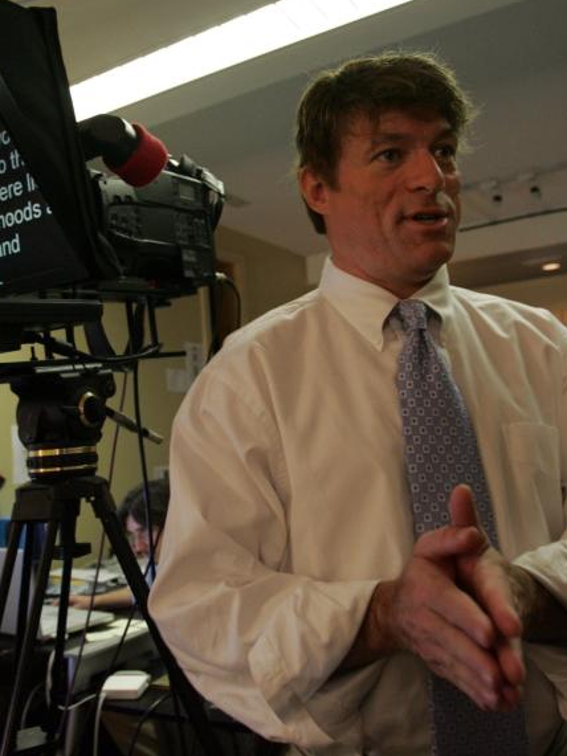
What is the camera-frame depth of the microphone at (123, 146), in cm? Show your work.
Edges: (77, 122), (162, 172)
Actual size across the line of sight ≈ 14.8 cm
Apparent size = √((162 - 77)² + (172 - 122)²) = 99 px
Focal length ≈ 720 px
Depth = focal length · actual size / apparent size = 720 · 14.8 / 99 = 107.6 cm
